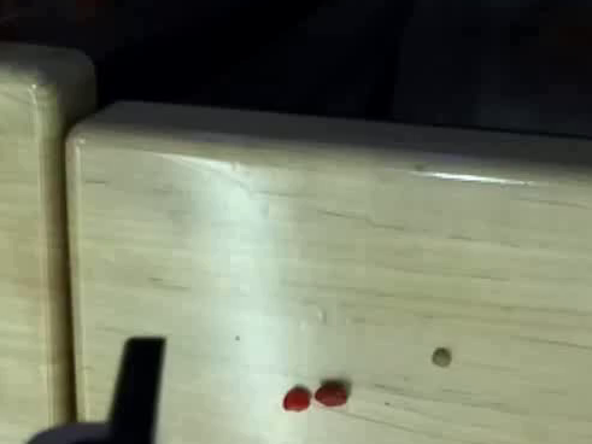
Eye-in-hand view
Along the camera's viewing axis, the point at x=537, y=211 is 244 mm out.
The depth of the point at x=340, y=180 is 251 mm.
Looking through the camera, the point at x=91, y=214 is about 269 mm away.
